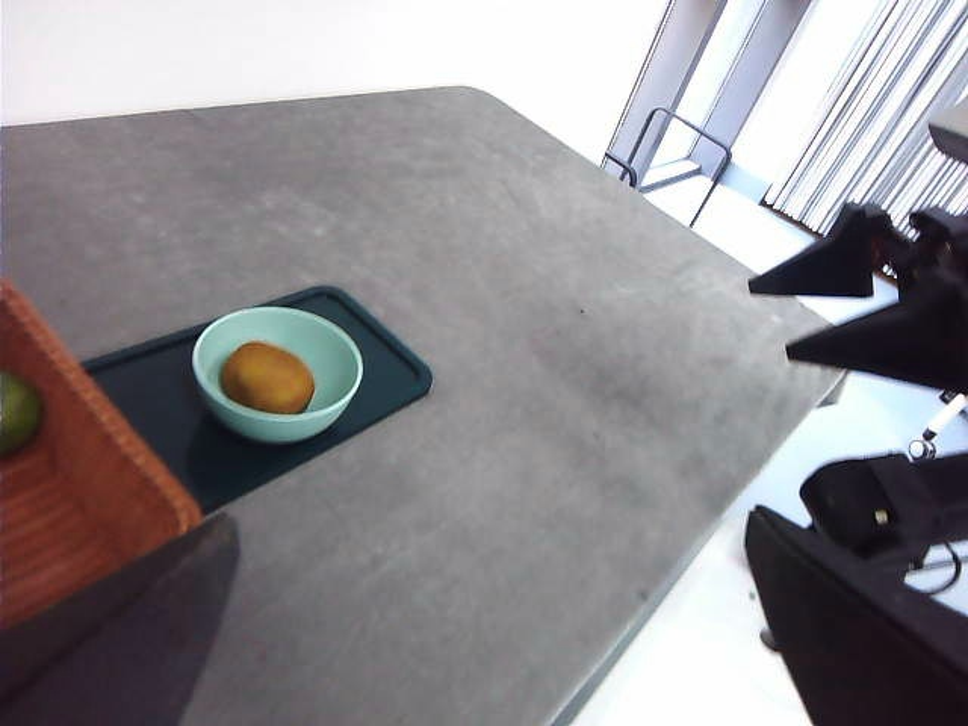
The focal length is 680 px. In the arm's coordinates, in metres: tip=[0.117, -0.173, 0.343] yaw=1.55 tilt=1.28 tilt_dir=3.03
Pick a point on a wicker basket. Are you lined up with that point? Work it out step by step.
Wicker basket: pixel (88, 498)
Spot straight below the gripper: below the picture
Offset right in the picture ≈ -0.181 m
Offset up in the picture ≈ 0.209 m
Picture right, in the arm's axes = (cos(yaw), sin(yaw)) = (cos(1.55), sin(1.55)) = (0.021, 1.000)
Picture up, in the arm's axes = (-sin(yaw), cos(yaw)) = (-1.000, 0.021)
Move = offset right × picture right + offset up × picture up = -0.181 × (0.021, 1.000) + 0.209 × (-1.000, 0.021) = (-0.213, -0.177) m
Goal = tip + move = (0.117, -0.173) + (-0.213, -0.177) = (-0.096, -0.350) m
Length of the move = √((-0.213)² + (-0.177)²) = 0.277 m
Lined up (within 0.02 m)? 0.277 ≥ 0.02, so no
